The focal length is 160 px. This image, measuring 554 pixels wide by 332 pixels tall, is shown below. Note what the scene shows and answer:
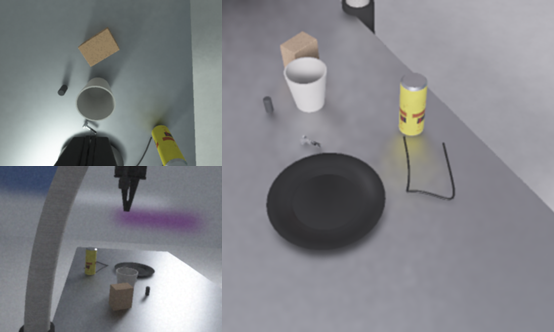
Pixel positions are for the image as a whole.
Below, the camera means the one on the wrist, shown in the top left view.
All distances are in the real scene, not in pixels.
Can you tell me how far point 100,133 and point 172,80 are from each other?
265mm

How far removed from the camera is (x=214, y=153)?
58.61 inches

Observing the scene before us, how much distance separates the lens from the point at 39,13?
0.363 meters

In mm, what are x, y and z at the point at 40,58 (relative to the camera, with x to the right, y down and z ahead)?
(-178, -62, 401)

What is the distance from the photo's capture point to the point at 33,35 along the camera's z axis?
14.99 inches

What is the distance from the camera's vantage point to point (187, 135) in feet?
1.635

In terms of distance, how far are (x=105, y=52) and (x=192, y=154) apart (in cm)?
46.1

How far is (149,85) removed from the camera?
0.433 meters

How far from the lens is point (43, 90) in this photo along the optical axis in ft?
1.425

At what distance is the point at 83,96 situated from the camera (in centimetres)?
39.5

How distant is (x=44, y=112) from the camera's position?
0.459m

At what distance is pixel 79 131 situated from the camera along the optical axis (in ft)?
1.600

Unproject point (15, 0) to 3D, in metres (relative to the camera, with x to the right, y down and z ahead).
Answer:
(-0.213, -0.184, 0.353)

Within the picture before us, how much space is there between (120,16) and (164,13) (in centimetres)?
10.1

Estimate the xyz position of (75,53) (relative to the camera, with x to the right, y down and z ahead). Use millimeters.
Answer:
(-90, -74, 398)
